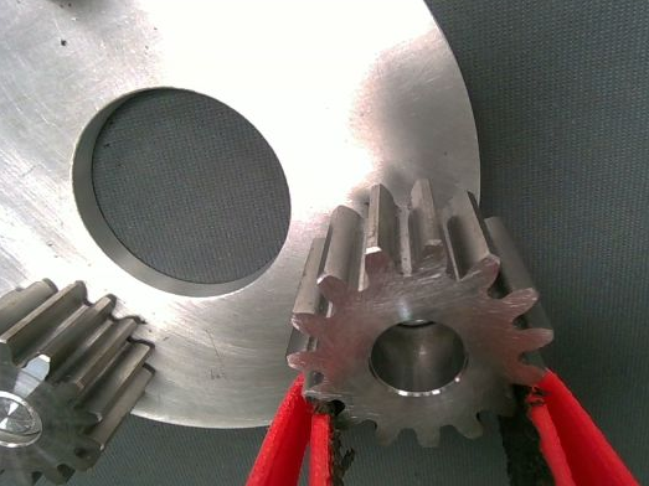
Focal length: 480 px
(1) What is the position of the gear in centimeters, measured from the camera along the axes x right, y down, z forward?
Solution: (0.7, 1.4, 8.6)
(2) Suppose the camera sits at the origin with axes x right, y down, z forward. Where, in centimeters, is the silver disc?
Solution: (-1.1, -4.3, 9.6)
